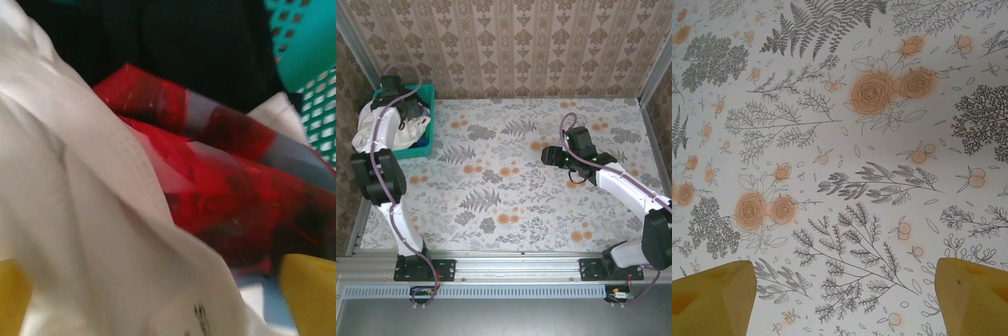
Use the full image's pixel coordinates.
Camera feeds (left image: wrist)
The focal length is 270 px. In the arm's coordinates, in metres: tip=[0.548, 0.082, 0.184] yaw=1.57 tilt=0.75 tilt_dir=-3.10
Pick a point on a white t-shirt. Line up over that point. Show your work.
White t-shirt: at (30, 182)
Spot straight below the gripper: (156, 268)
Error right in the picture ~ -0.045 m
Error up in the picture ~ 0.031 m
Picture right, in the arm's axes = (cos(yaw), sin(yaw)) = (cos(1.57), sin(1.57)) = (0.001, 1.000)
Picture up, in the arm's axes = (-sin(yaw), cos(yaw)) = (-1.000, 0.001)
Move = error right * picture right + error up * picture up = -0.045 * (0.001, 1.000) + 0.031 * (-1.000, 0.001) = (-0.031, -0.045) m
Target = tip + move = (0.548, 0.082) + (-0.031, -0.045) = (0.517, 0.037) m
Distance to move = sqrt((-0.031)**2 + (-0.045)**2) = 0.055 m
Lined up already (within 0.02 m)? 0.055 >= 0.02, so no
